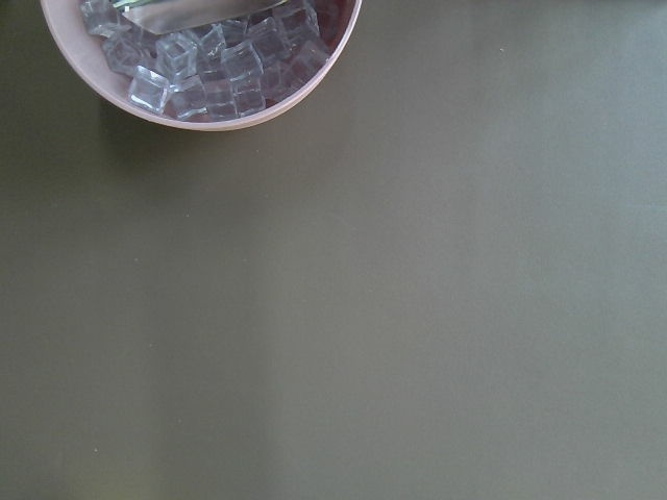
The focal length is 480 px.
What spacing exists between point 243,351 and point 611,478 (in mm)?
321

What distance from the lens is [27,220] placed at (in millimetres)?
387

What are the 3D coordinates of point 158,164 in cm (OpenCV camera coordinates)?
(-14.2, -6.8, 38.9)

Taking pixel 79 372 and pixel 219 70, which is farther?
pixel 79 372

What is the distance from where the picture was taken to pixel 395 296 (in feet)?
1.287

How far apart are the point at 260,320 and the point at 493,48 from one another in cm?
29.2

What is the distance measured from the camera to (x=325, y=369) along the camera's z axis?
392mm

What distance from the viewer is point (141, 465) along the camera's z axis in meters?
0.390

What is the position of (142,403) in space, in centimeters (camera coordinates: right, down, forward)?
(-15.6, 12.6, 39.0)

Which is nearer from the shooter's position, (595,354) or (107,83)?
(107,83)

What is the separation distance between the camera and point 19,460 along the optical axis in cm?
38.9

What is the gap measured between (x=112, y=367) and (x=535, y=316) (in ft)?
1.136

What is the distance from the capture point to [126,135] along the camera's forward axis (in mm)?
388

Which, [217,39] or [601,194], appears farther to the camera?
[601,194]

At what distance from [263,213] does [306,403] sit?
15.9 centimetres

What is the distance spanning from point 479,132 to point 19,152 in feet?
1.223

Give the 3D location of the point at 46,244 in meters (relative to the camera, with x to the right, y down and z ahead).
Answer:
(-0.232, -0.003, 0.388)

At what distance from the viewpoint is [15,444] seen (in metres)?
0.388

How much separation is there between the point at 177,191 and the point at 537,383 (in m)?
0.332

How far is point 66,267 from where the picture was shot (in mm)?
388

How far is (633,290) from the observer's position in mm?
395
